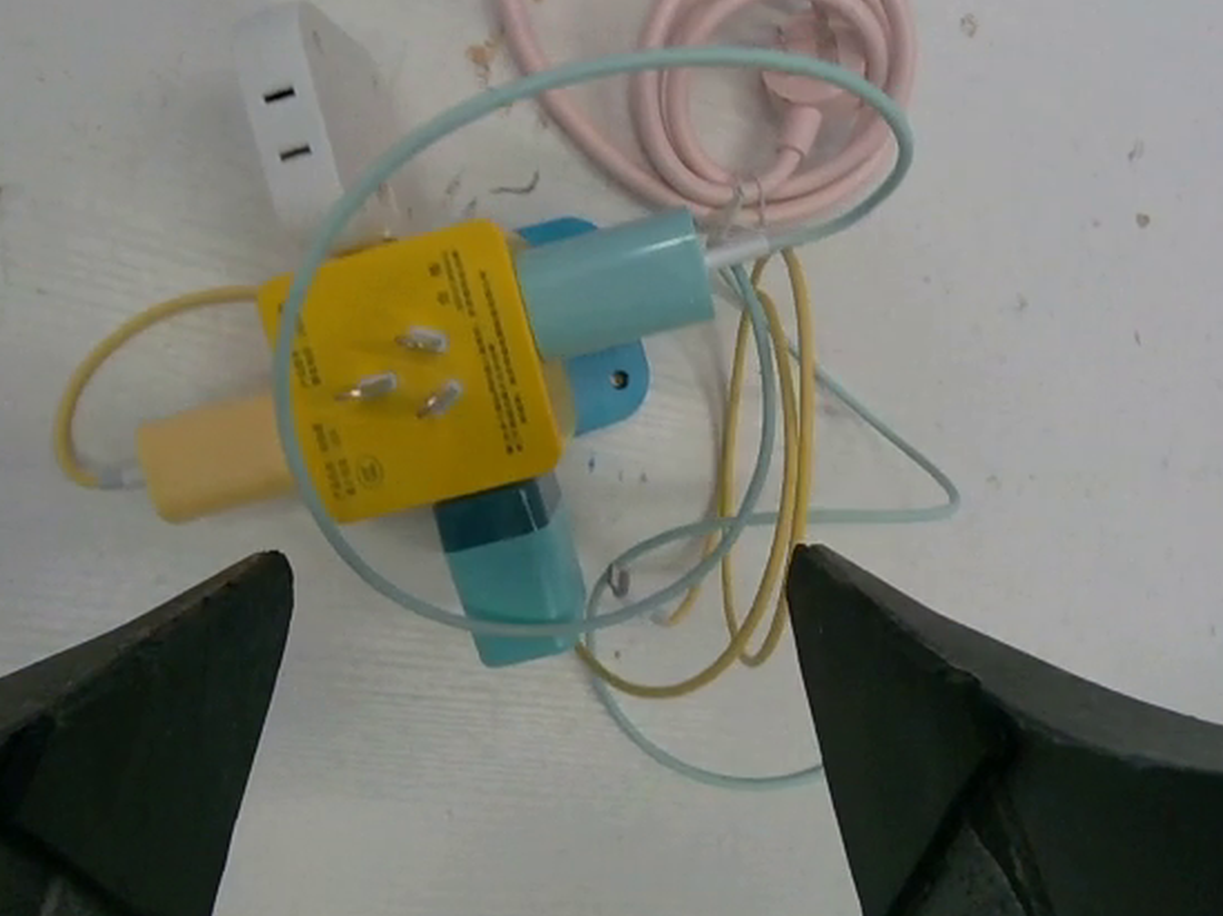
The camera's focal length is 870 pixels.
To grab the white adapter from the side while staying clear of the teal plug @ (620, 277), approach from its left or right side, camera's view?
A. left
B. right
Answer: A.
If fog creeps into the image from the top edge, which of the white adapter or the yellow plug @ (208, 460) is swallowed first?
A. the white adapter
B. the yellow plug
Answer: A.
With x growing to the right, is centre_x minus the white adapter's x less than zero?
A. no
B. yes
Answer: A.
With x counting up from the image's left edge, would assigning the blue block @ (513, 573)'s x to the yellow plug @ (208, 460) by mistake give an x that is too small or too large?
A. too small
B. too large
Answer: B.
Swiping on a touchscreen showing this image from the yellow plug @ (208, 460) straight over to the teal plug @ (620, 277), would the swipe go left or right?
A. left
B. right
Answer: B.
